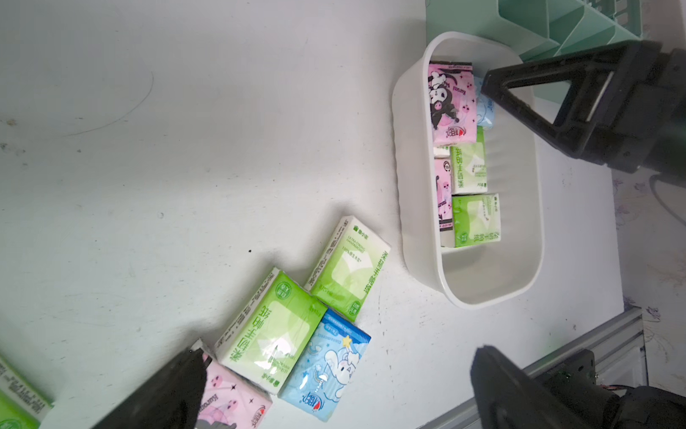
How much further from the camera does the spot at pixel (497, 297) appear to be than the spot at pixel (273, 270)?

5.0 cm

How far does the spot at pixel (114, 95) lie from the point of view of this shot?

19.8 cm

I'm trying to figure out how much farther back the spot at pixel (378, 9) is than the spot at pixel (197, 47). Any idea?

7.9 cm

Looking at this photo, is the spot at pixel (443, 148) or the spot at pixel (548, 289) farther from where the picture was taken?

The spot at pixel (548, 289)

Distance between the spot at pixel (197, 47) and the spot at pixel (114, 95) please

7.0 cm

